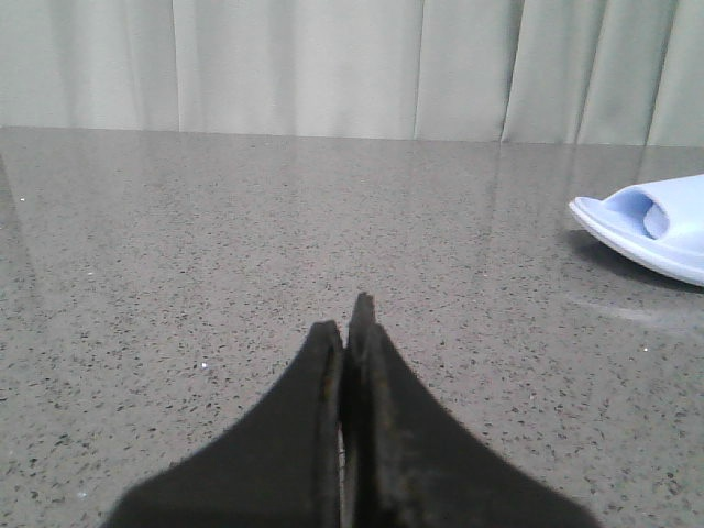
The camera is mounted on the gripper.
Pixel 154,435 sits 220 millimetres from the camera.
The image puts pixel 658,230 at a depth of 368 millimetres.
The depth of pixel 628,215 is 401 millimetres.
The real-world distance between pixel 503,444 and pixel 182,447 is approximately 128 millimetres.
